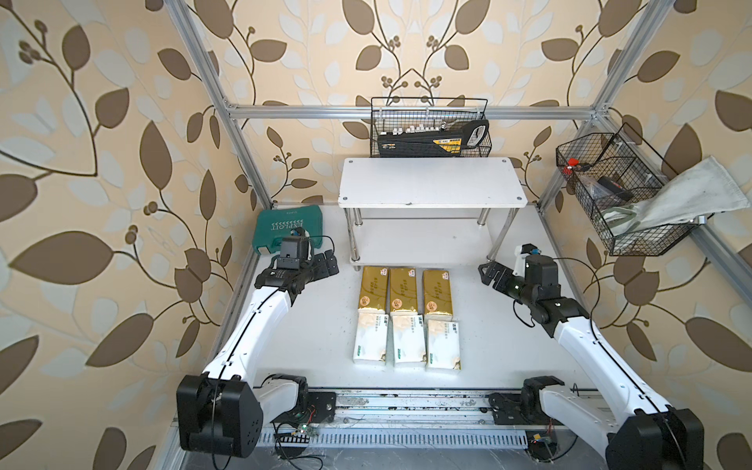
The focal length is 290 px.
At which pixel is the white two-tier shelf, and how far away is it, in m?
(452, 210), 1.228 m
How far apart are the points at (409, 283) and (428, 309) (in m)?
0.105
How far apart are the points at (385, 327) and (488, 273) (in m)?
0.333
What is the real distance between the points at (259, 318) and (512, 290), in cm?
57.4
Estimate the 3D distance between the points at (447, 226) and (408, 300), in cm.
34.1
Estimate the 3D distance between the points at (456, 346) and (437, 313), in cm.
10.3
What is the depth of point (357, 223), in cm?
107.5
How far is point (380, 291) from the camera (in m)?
0.906
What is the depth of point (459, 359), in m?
0.792
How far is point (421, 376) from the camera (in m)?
0.809
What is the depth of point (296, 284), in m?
0.580
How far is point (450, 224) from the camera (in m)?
1.076
